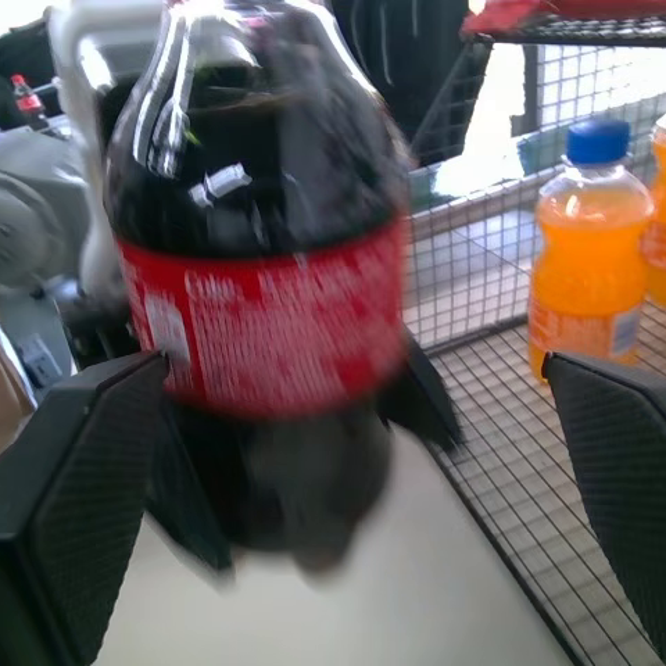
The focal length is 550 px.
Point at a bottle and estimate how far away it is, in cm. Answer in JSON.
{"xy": [264, 278], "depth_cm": 9.4}
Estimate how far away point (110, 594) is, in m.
0.07
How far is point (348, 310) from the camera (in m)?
0.10
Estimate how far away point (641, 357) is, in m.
0.34
